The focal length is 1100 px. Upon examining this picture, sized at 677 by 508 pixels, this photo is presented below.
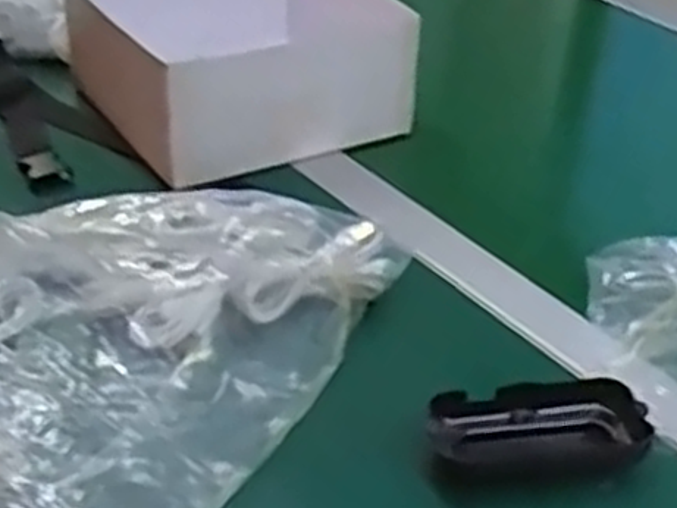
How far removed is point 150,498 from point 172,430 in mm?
53

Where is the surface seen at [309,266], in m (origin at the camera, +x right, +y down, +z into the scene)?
(-0.017, 0.008, 0.639)

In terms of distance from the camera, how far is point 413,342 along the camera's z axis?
27.04 inches

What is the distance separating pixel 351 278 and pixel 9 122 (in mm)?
347

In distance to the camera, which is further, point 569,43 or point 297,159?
point 569,43

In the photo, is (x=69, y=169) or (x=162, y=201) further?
(x=69, y=169)

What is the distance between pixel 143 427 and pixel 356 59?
1.133 feet

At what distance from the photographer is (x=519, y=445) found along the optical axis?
556mm

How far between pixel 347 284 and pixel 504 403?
0.12 m

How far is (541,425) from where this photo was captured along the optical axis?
1.856 feet

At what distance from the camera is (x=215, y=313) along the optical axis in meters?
0.63

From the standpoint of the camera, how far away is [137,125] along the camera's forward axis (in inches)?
32.10

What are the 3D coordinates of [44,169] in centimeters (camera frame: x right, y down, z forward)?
(-20.4, -5.8, 78.4)

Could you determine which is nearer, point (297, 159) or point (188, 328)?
point (188, 328)

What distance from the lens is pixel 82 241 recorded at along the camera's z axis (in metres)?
0.58

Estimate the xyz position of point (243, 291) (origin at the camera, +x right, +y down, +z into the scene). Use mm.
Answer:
(-54, 22, 630)

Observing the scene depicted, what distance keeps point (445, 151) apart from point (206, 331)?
1.65 meters

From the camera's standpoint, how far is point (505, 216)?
2429mm

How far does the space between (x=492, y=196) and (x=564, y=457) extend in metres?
1.84

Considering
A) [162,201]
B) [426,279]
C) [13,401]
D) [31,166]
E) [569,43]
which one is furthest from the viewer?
[569,43]

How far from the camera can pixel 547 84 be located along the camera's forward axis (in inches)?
93.76

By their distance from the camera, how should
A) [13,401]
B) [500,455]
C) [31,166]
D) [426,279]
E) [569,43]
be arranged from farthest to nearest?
[569,43], [31,166], [426,279], [500,455], [13,401]

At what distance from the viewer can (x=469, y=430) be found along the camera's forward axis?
0.56 m
